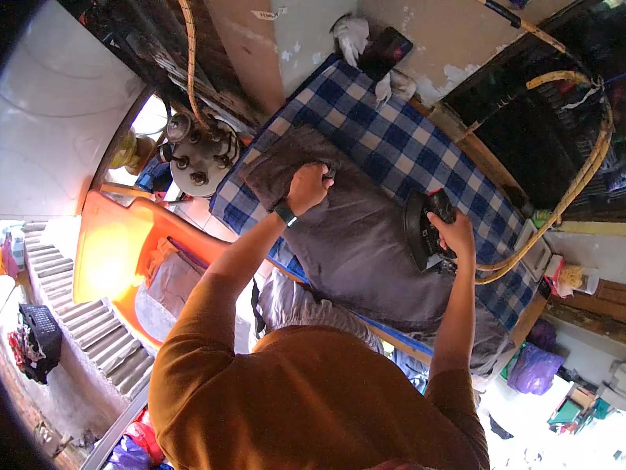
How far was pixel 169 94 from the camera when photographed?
2.208 feet

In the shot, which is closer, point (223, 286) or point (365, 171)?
point (223, 286)

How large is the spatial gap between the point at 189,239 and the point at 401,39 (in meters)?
0.945

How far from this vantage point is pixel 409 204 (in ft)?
1.778

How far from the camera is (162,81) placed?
65.0 centimetres

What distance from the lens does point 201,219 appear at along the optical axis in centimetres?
124.3

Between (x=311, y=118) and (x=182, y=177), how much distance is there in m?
0.503

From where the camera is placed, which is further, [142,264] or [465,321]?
[142,264]

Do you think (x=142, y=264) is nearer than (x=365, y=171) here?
No

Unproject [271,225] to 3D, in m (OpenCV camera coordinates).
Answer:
(-0.068, -0.015, 0.397)

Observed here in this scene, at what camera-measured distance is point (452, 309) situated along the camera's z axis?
1.230 ft

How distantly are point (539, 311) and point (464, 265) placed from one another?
64.5cm

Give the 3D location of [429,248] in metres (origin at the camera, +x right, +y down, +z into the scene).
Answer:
(0.274, 0.034, 0.525)

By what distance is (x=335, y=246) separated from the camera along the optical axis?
529 mm

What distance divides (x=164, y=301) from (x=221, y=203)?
0.555 metres

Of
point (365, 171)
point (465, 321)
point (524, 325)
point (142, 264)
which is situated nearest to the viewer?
point (465, 321)

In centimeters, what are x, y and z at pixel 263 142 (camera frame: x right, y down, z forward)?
(-11.8, -21.2, 52.2)

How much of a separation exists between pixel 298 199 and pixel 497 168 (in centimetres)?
60.8

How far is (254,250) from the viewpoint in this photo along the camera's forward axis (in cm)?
38.7

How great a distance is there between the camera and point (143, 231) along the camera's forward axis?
76.9 centimetres

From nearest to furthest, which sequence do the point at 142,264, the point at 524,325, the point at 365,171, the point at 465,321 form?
the point at 465,321
the point at 365,171
the point at 524,325
the point at 142,264

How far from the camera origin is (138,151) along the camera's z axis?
3.326 feet

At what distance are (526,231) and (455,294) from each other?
45.5cm
